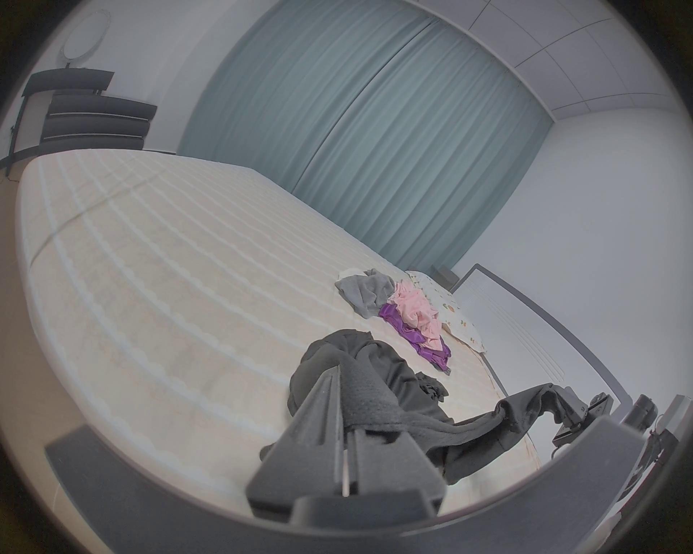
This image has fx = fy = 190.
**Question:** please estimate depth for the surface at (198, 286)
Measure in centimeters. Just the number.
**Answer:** 25.9

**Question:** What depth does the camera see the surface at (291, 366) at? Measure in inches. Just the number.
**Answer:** 10.3

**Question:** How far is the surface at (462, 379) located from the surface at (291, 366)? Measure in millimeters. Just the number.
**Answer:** 640

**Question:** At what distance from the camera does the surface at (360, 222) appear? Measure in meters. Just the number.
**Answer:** 1.651

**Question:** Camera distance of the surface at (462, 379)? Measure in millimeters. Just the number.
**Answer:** 561

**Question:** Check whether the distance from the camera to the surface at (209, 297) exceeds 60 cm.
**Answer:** No

